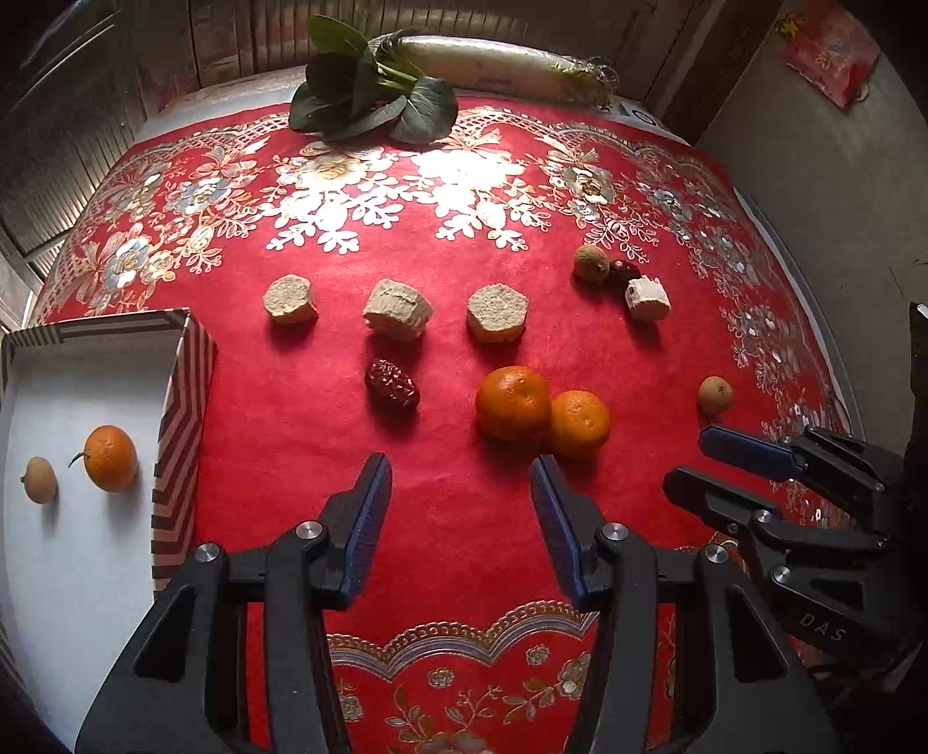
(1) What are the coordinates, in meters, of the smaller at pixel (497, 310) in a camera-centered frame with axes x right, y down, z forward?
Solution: (0.019, -0.035, 0.177)
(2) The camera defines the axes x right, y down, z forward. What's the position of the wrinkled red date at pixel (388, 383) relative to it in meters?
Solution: (-0.031, 0.002, 0.153)
